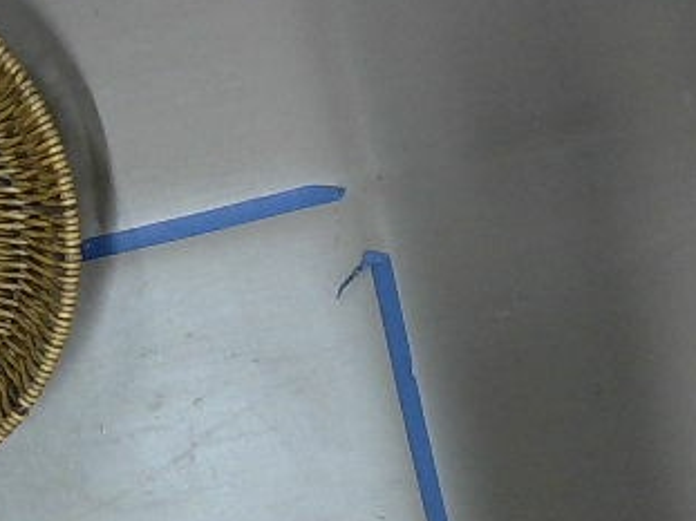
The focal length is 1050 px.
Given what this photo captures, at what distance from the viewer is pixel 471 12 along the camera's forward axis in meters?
0.46

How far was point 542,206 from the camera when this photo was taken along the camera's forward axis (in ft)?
1.56

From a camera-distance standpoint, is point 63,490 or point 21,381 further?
point 63,490

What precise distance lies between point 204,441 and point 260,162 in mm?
135

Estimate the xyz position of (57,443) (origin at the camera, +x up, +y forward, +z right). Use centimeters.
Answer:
(-8.8, 49.5, -14.0)

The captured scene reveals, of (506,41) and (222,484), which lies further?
(222,484)

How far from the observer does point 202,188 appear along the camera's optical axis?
1.562 feet

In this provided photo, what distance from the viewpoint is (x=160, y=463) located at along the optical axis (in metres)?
0.49

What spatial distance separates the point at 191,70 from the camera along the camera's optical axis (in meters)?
0.47

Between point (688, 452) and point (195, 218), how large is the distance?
0.25 meters

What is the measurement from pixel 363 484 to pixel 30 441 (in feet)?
0.53

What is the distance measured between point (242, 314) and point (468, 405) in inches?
4.49

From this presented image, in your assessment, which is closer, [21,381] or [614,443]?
[21,381]

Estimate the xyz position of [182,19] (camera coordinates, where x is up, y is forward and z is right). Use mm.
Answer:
(104, 464, -72)

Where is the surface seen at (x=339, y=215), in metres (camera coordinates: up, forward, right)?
(0.020, 0.477, -0.004)

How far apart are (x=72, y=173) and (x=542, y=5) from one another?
219 millimetres

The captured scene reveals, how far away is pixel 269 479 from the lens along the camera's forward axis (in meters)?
0.50

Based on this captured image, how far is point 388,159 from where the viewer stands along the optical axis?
1.552ft

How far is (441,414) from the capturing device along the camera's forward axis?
489mm

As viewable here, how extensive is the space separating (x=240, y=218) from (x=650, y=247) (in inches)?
7.28

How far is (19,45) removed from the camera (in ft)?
1.53
